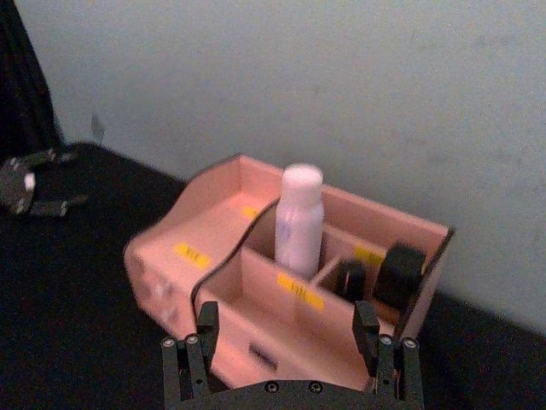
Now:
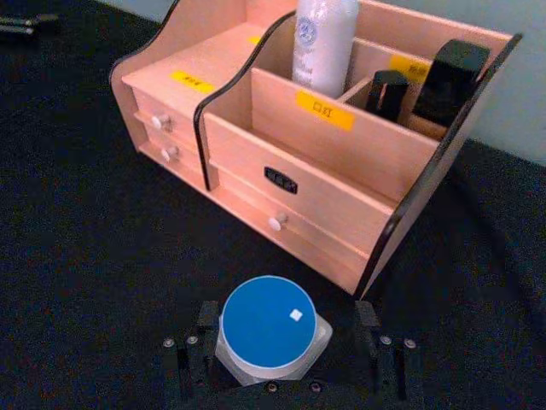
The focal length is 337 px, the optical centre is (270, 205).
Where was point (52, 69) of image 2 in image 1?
[73, 220]
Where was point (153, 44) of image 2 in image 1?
[162, 221]
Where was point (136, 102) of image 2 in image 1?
[143, 271]
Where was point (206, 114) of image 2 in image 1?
[201, 292]
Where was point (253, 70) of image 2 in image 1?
[243, 251]
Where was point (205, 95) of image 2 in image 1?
[201, 272]
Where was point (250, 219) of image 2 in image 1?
[238, 383]
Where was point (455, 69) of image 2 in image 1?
[398, 274]
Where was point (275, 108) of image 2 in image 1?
[261, 282]
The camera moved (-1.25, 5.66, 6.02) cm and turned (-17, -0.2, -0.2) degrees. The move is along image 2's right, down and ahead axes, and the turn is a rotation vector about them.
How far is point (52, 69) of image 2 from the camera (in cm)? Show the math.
Match in image 1: (73, 220)
Lens distortion: small
Corrected for the turn = (73, 220) rotated by (17, 0.2, 0.2) degrees = (68, 118)
Parallax in y = 118 - 69 = 49 px
Pixels from centre = 118 - 205 = -87 px
Depth = (focal length * move down - pixels from centre * move ahead) / parallax = (337 * 5.66 - (-87) * 6.02) / 49 = (1907.42 - (-523.74)) / 49 = 2431.16 / 49 = 49.6 cm
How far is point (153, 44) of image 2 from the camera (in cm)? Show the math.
Match in image 1: (162, 221)
Lens distortion: small
Corrected for the turn = (162, 221) rotated by (17, 0.2, 0.2) degrees = (160, 119)
Parallax in y = 119 - 44 = 75 px
Pixels from centre = 119 - 205 = -86 px
Depth = (focal length * move down - pixels from centre * move ahead) / parallax = (337 * 5.66 - (-86) * 6.02) / 75 = (1907.42 - (-517.72)) / 75 = 2425.14 / 75 = 32.3 cm
